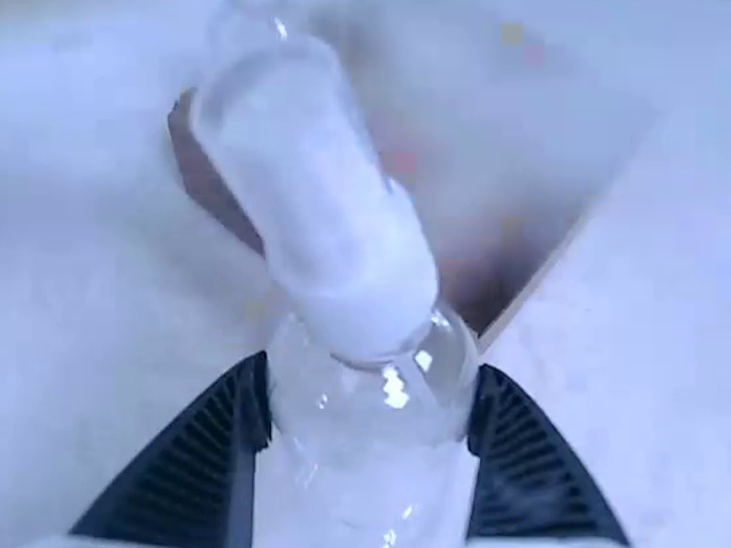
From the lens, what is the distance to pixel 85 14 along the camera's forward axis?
13.23 inches

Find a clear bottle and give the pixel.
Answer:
[366,428]

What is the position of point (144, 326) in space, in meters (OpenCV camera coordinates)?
(-0.090, 0.021, 0.246)

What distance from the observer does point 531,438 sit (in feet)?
0.345

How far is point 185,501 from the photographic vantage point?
9.2cm

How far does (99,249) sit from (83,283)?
0.056 feet

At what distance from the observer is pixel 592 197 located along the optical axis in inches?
12.04

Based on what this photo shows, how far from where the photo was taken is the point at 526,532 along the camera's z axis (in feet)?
0.274

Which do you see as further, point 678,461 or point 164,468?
point 678,461

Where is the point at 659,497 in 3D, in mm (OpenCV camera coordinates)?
(114, 87, 235)

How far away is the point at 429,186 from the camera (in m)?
0.298

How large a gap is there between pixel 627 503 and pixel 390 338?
18.9cm

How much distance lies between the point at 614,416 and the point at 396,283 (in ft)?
0.665

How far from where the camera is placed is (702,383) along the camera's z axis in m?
0.262

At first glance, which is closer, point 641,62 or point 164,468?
point 164,468

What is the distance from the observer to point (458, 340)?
120 millimetres

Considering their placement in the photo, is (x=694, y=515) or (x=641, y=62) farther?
(x=641, y=62)

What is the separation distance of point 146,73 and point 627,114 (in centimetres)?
25.9
